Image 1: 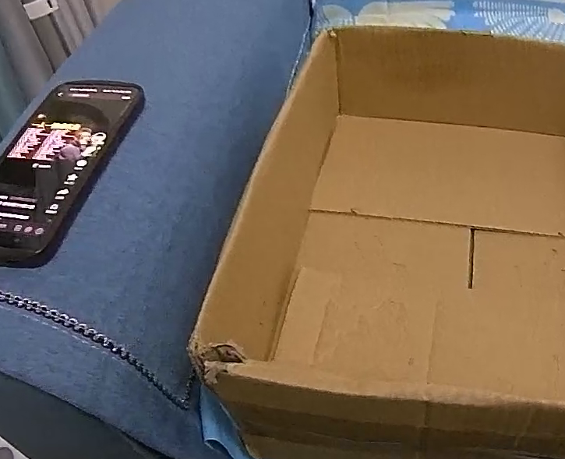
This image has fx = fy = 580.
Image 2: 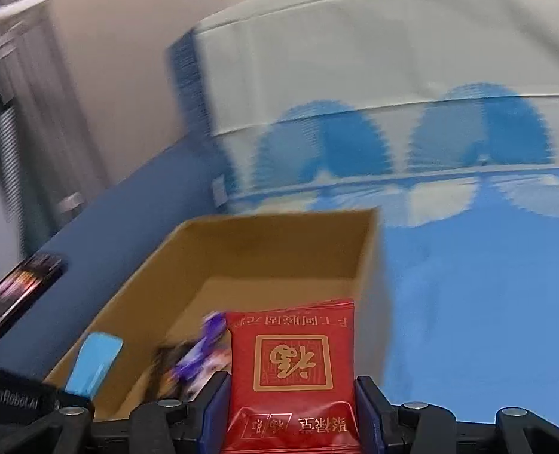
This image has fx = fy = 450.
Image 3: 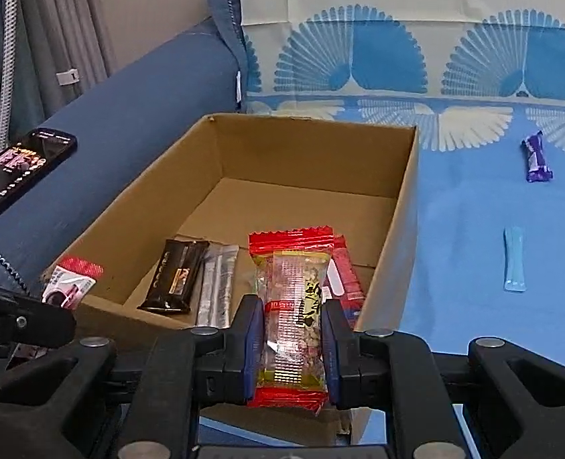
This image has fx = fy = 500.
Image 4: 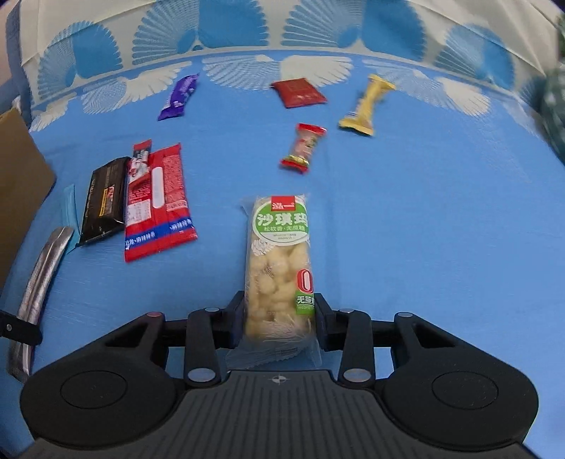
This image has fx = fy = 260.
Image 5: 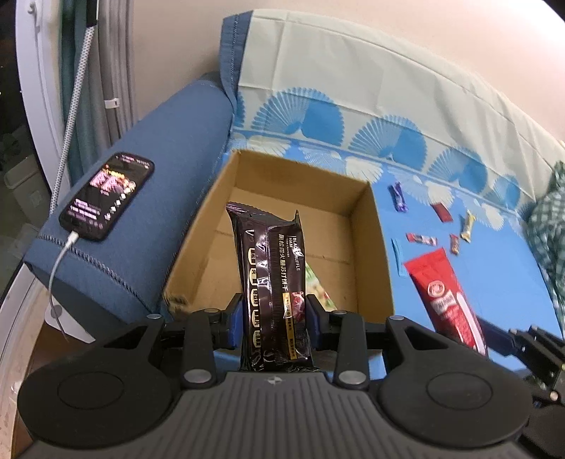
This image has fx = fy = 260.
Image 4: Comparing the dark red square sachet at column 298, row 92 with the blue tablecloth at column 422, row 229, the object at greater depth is the dark red square sachet.
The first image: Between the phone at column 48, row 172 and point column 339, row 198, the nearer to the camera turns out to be the phone at column 48, row 172.
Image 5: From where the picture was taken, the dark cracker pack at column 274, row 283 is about 14.0 centimetres away.
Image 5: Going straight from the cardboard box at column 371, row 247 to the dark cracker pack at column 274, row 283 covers 31.9 centimetres.
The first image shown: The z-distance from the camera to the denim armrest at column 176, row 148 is 38.9 centimetres.
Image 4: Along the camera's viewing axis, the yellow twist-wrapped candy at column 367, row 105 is 26.3 centimetres out.
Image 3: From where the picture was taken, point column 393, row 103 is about 82.4 centimetres away.
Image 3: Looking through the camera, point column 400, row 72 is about 79.5 centimetres away.
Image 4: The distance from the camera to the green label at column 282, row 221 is 15.6 centimetres.
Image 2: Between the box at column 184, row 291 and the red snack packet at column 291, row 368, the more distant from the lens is the box.
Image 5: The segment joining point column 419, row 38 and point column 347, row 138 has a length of 46.5 centimetres.
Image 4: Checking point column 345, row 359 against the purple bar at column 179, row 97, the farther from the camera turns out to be the purple bar at column 179, row 97.
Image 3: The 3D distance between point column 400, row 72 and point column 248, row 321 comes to 76.3 centimetres.
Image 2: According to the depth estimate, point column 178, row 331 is 55.5 centimetres from the camera.
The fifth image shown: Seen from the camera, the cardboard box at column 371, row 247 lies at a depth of 41.7 centimetres.
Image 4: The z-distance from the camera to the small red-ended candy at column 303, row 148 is 24.3 centimetres.
